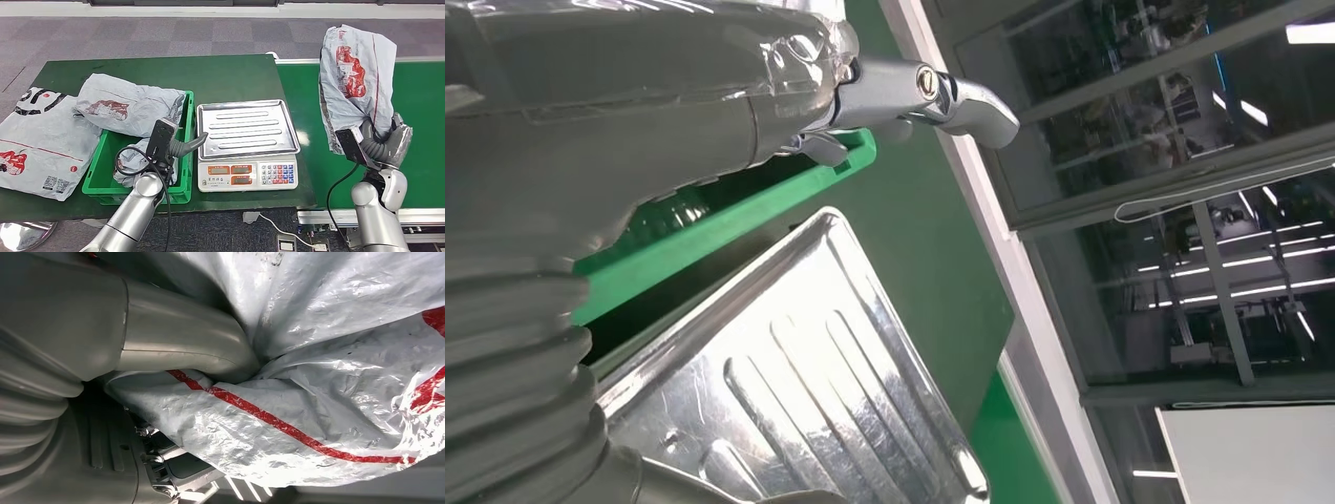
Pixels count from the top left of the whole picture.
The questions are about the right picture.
### Is pixel (x=700, y=470) nearer than 14 inches to the camera or not? (yes/no)
Yes.

